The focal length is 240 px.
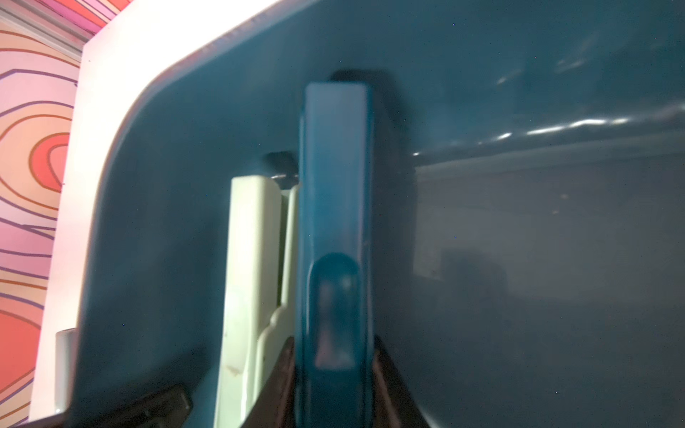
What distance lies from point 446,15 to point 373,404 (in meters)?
0.107

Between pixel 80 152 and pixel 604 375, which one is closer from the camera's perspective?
pixel 604 375

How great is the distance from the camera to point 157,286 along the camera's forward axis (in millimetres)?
122

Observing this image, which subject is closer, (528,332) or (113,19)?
(528,332)

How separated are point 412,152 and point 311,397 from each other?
95 mm

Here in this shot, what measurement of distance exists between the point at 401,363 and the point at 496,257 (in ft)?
0.198

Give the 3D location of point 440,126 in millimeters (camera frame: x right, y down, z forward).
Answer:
(44, -33, 98)

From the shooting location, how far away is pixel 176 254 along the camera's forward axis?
126 millimetres

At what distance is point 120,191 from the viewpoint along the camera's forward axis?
102 mm

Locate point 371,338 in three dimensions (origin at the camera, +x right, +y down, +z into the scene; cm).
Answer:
(1.3, 3.8, 7.8)

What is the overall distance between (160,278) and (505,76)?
16.7cm

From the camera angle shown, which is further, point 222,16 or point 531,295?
point 222,16

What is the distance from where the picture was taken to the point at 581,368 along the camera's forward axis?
83 mm

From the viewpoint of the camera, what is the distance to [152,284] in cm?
12.0

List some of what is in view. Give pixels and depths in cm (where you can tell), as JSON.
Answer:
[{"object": "mint pruning pliers", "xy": [252, 259], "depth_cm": 11.5}, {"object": "teal-blue pruning pliers", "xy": [336, 207]}]

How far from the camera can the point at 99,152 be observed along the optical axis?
0.298 metres

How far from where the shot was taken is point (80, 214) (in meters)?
0.301

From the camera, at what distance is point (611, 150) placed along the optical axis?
81 millimetres
